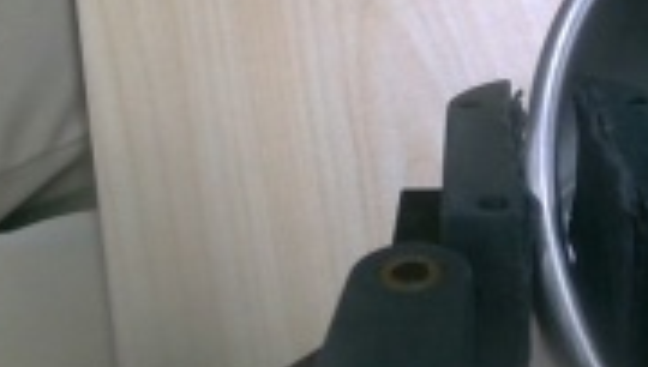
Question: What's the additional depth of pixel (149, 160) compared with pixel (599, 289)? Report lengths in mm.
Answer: around 105 mm

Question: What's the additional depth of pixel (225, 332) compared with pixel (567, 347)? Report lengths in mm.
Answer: around 98 mm

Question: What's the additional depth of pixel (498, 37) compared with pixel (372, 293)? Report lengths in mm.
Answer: around 122 mm

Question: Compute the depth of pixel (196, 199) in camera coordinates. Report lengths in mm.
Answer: around 187 mm

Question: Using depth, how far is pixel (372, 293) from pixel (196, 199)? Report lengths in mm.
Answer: around 122 mm

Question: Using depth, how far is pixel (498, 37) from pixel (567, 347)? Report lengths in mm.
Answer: around 126 mm

